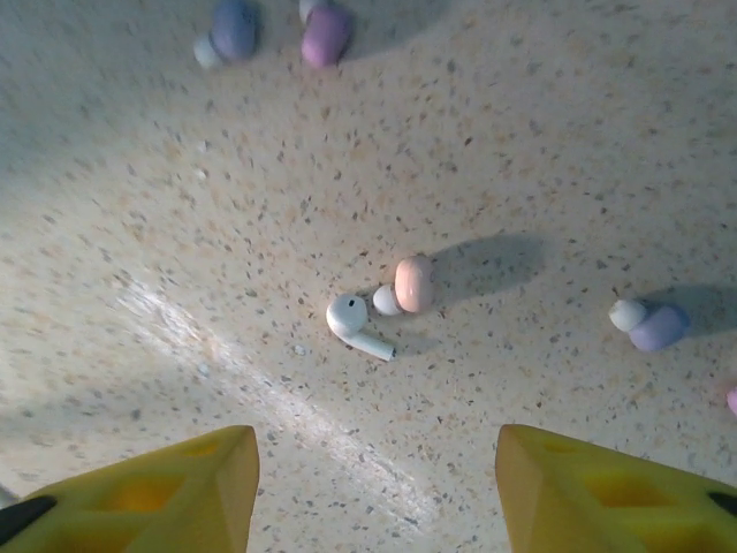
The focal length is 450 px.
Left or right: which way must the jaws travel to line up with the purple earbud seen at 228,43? left
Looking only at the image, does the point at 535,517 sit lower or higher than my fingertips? lower
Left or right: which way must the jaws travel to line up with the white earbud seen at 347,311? left
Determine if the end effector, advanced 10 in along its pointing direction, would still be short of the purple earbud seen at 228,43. no
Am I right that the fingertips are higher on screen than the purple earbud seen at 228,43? no
